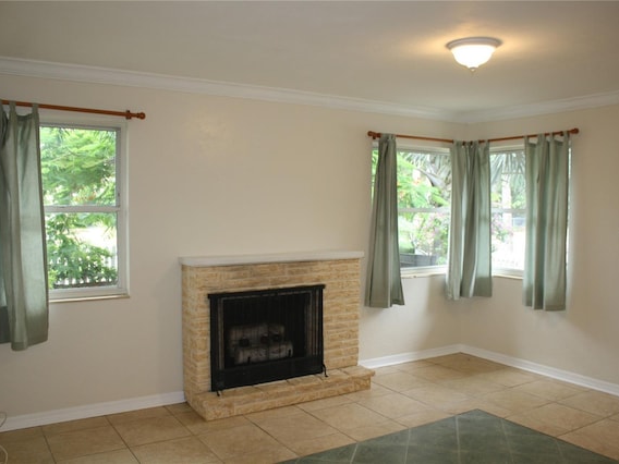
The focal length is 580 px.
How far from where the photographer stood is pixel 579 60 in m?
3.67

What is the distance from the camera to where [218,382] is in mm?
4254

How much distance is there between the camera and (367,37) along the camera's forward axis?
3.21 m

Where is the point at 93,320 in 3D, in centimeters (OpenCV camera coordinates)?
(-153, 63, 409)

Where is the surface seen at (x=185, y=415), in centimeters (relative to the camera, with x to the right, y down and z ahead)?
(-89, 132, 416)

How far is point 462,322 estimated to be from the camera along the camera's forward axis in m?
6.02

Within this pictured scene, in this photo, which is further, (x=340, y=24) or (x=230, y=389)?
(x=230, y=389)

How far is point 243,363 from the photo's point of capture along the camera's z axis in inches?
175

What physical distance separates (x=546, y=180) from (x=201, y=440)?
3.56 m

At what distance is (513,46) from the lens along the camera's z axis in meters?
3.35

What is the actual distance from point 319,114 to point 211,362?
226 centimetres

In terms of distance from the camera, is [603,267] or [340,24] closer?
[340,24]

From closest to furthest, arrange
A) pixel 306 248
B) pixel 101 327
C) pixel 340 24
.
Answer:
pixel 340 24
pixel 101 327
pixel 306 248

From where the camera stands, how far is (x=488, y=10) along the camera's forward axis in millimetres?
2735

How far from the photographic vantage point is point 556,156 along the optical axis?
4984 millimetres

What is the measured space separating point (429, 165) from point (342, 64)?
7.34ft

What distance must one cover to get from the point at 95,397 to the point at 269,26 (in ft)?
9.32

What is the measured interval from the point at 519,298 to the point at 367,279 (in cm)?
149

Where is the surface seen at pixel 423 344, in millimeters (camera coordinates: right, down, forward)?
(1144, 1132, 5779)

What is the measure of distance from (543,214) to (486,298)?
1.15m

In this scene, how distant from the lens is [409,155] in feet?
18.6

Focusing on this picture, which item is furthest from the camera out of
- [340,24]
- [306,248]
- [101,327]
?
[306,248]

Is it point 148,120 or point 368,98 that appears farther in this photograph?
point 368,98
